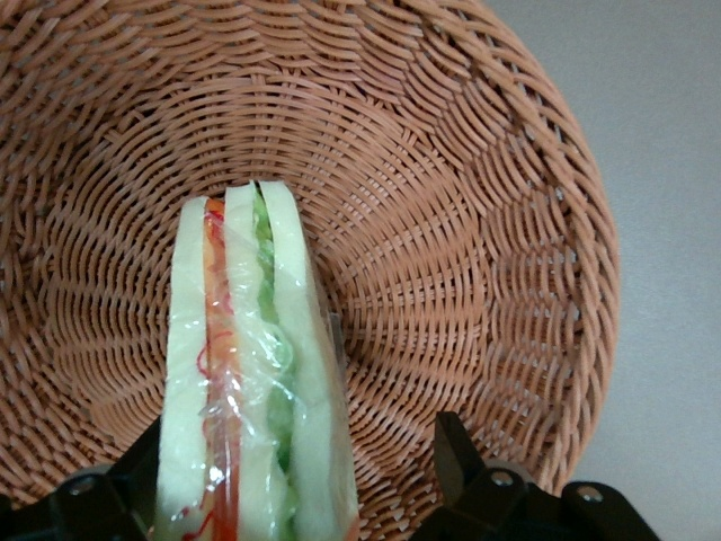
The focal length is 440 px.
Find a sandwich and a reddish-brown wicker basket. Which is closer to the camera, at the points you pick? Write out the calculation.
Sandwich: at (297, 462), depth: about 11.6 cm
Reddish-brown wicker basket: at (474, 225), depth: about 19.9 cm
Depths: 11.6 < 19.9
Closer to the camera: sandwich
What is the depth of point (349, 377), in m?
0.212
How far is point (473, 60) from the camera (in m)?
0.150
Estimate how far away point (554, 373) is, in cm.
17.8
